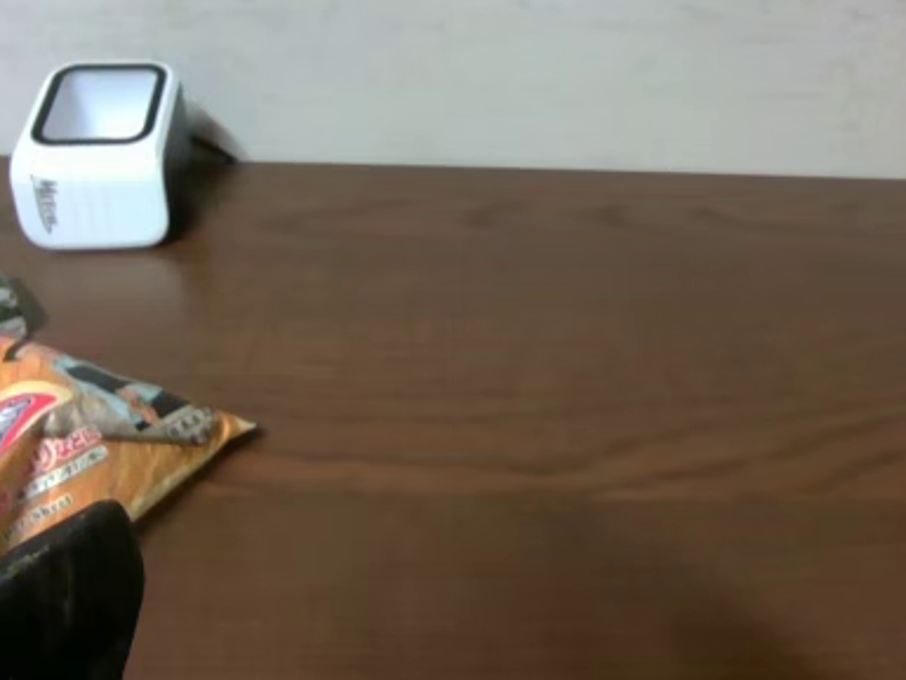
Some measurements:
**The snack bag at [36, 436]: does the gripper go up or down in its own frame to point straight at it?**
down

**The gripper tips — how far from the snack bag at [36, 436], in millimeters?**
around 255 millimeters

